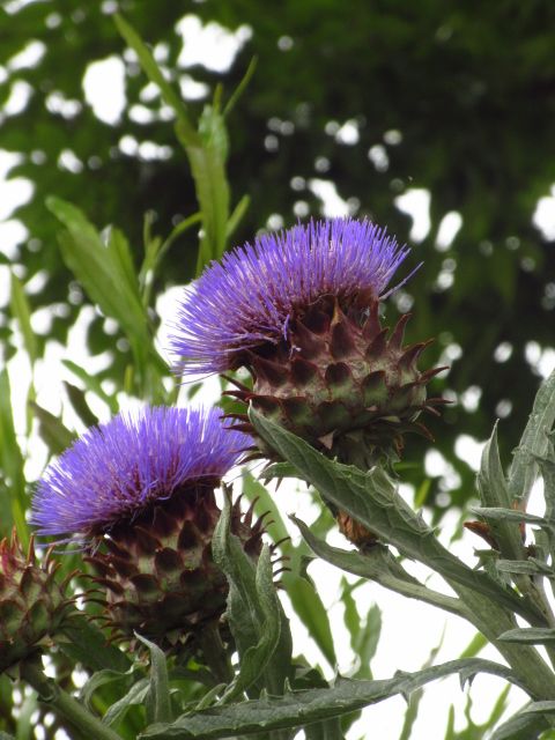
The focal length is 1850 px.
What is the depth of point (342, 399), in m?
0.640
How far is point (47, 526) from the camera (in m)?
0.703
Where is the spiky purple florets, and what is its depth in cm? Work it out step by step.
Position in the image: (280, 288)
Edges: (171, 341), (391, 237)
Size in the image = √((391 - 171)² + (341 - 237)²) = 243 px
Actual size ≈ 8.8 cm
Distance = focal length × actual size / size in the image = 1850 × 8.8 / 243 = 67.0 cm
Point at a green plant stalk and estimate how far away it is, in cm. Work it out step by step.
Position in the image: (215, 655)
Edges: (206, 626), (226, 682)
Size in the image = √((226 - 206)² + (682 - 626)²) = 59 px
Actual size ≈ 2.2 cm
Distance = focal length × actual size / size in the image = 1850 × 2.2 / 59 = 69.0 cm
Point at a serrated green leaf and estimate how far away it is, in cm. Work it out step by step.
Position in the image: (384, 513)
Edges: (250, 416), (541, 618)
Size in the image = √((541 - 250)² + (618 - 416)²) = 354 px
Actual size ≈ 11.5 cm
Distance = focal length × actual size / size in the image = 1850 × 11.5 / 354 = 60.1 cm
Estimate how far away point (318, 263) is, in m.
0.663
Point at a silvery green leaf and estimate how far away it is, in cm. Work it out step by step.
Position in the image: (310, 703)
Edges: (143, 738), (508, 668)
Size in the image = √((508 - 143)² + (738 - 668)²) = 372 px
Actual size ≈ 11.5 cm
Distance = focal length × actual size / size in the image = 1850 × 11.5 / 372 = 57.2 cm
